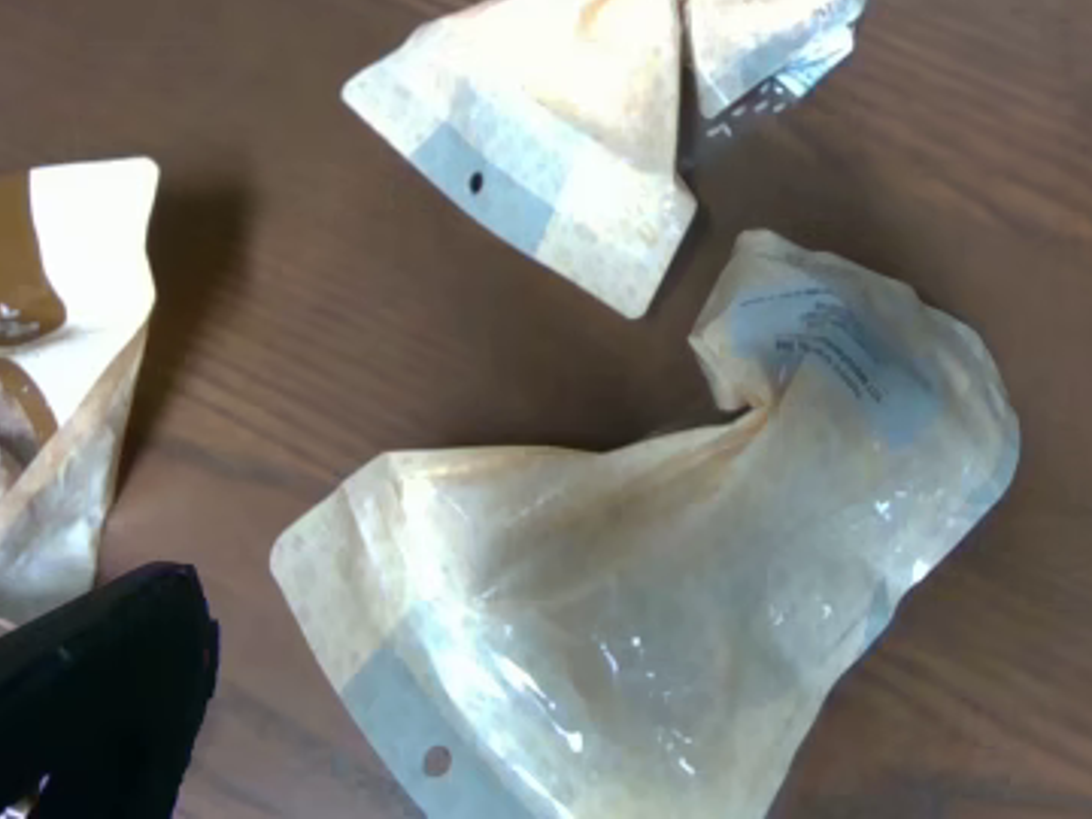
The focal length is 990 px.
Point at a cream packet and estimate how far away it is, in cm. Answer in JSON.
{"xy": [586, 617], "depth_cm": 26.0}
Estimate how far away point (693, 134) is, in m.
0.379
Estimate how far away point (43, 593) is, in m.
0.282
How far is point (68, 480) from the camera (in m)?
0.282
